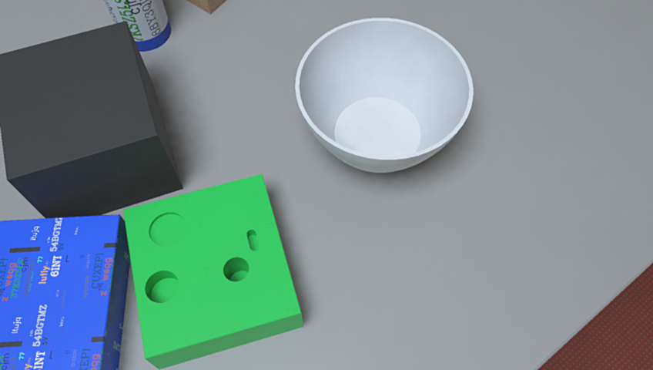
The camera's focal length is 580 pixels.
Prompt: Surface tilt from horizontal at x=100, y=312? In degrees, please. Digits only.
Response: 0

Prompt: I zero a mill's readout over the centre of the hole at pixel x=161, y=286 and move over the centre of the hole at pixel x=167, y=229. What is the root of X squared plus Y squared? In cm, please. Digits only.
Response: 5

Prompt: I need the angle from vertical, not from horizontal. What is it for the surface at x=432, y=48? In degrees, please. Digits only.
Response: 15

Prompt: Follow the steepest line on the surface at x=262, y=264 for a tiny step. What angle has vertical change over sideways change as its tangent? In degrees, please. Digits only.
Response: 0

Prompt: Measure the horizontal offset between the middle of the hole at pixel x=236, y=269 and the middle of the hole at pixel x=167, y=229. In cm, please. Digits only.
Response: 6

